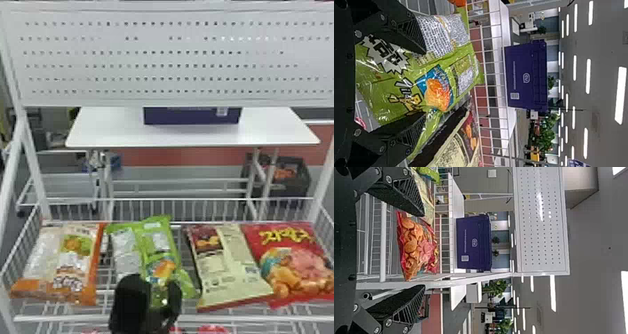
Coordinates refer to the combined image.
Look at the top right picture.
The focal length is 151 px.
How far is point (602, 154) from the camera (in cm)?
440.2
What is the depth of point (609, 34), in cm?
403.1
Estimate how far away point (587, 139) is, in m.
5.541
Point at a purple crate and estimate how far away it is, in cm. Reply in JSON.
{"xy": [526, 92], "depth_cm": 116.9}
